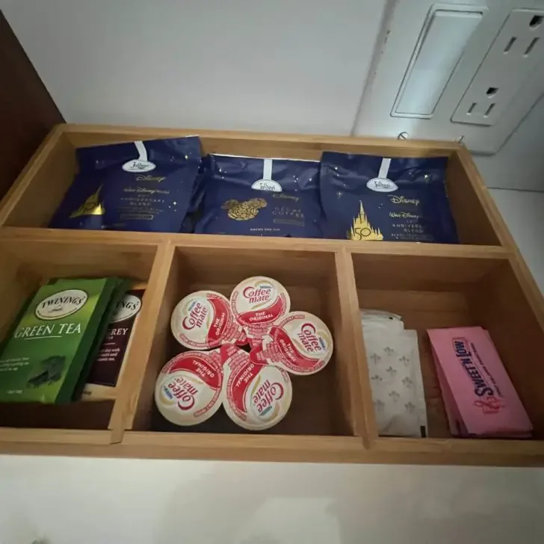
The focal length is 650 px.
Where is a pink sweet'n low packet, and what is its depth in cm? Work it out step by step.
Pixel: (477, 385)
Edges: (445, 329), (505, 437)
Size in the image = sqrt((505 - 445)^2 + (437 - 329)^2) = 124 px
Actual size: about 7.0 cm
Distance from the camera = focal length * actual size / size in the image = 650 * 7.0 / 124 = 36.7 cm
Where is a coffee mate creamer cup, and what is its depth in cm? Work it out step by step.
Pixel: (254, 391)
Edges: (223, 346), (276, 423)
Size in the image = sqrt((276 - 223)^2 + (423 - 346)^2) = 93 px
Actual size: about 5.2 cm
Distance from the camera = focal length * actual size / size in the image = 650 * 5.2 / 93 = 36.3 cm
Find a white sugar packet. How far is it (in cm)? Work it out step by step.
Pixel: (394, 377)
Edges: (382, 316), (406, 436)
Size in the image = sqrt((406 - 382)^2 + (436 - 316)^2) = 122 px
Actual size: about 7.1 cm
Distance from the camera = focal length * actual size / size in the image = 650 * 7.1 / 122 = 37.8 cm
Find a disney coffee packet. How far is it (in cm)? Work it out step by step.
Pixel: (133, 187)
Edges: (54, 215), (199, 166)
Size in the image = sqrt((199 - 54)^2 + (215 - 166)^2) = 153 px
Actual size: about 10.3 cm
Distance from the camera = focal length * actual size / size in the image = 650 * 10.3 / 153 = 43.8 cm
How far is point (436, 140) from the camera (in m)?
0.457
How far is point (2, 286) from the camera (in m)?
0.380
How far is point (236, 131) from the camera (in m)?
0.452
